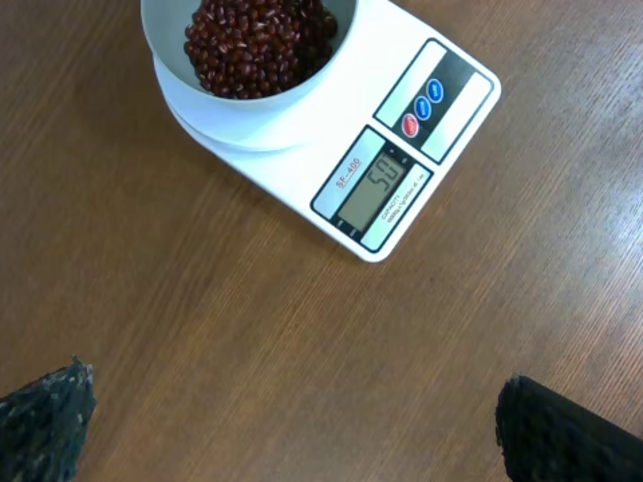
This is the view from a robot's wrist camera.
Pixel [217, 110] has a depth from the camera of 0.275 metres.
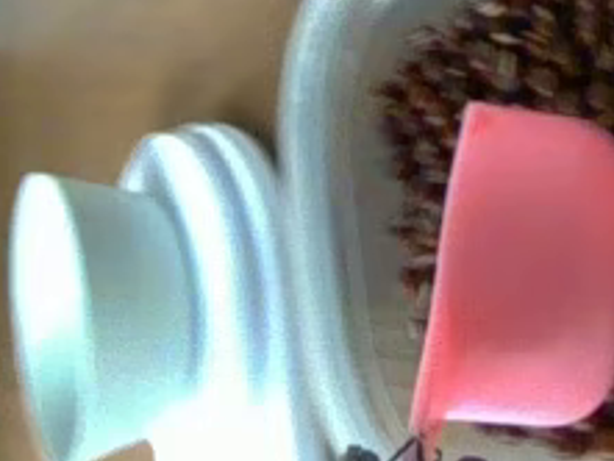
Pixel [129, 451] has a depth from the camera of 0.602 metres.
